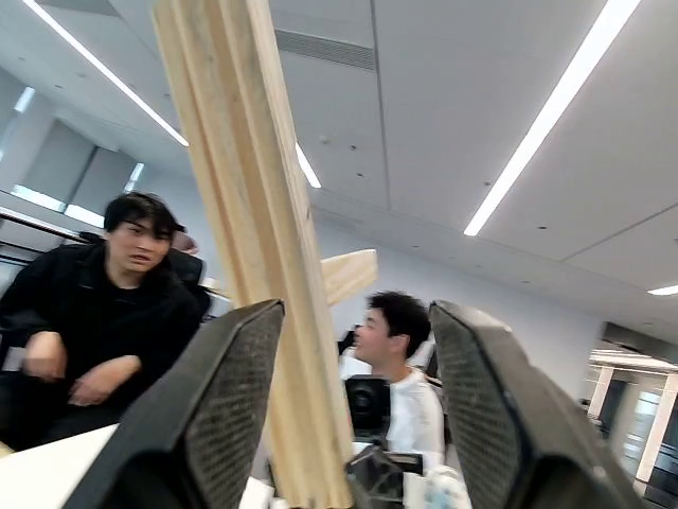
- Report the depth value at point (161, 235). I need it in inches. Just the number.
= 42.7
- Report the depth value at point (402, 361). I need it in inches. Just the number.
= 38.5
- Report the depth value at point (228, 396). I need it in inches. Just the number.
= 2.5
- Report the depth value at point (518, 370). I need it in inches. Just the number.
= 2.4
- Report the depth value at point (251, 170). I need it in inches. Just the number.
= 5.0
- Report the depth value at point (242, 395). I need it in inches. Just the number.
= 2.8
